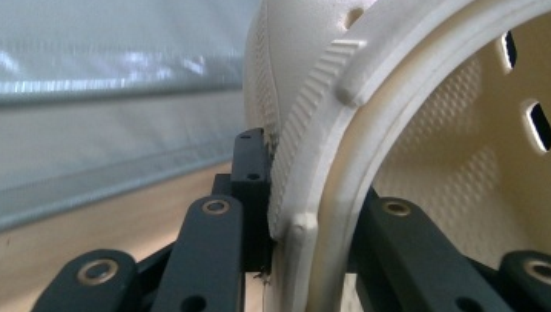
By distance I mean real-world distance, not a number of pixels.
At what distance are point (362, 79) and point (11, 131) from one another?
312mm

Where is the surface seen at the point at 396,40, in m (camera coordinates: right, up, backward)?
(0.023, 0.022, -0.065)

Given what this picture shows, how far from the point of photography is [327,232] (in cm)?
7.6

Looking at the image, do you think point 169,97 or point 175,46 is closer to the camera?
point 169,97

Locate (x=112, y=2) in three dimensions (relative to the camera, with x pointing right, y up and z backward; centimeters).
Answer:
(-19.3, 18.2, -39.1)

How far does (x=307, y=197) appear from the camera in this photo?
7.3 centimetres

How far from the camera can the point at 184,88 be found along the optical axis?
0.419m

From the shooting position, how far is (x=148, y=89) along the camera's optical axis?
0.380 metres

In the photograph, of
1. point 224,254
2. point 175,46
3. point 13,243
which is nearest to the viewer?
point 224,254

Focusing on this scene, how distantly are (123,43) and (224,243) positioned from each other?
15.14 inches

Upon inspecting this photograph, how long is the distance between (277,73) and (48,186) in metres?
0.256

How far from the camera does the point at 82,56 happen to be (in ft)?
1.108

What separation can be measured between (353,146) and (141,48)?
1.278ft

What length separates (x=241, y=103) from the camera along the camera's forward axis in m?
0.484

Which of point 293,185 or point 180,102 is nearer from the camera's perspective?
point 293,185

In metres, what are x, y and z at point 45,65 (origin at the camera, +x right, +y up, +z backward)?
(-0.218, 0.086, -0.308)

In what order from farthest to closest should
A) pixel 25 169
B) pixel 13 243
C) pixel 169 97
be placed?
pixel 169 97 → pixel 25 169 → pixel 13 243

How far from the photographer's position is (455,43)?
7.0 centimetres

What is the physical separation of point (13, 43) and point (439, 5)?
0.362m

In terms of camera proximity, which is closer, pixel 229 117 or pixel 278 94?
pixel 278 94

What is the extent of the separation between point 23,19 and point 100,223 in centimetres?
20.8

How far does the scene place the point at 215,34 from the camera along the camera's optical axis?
1.650 feet

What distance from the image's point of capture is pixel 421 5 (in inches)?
2.56
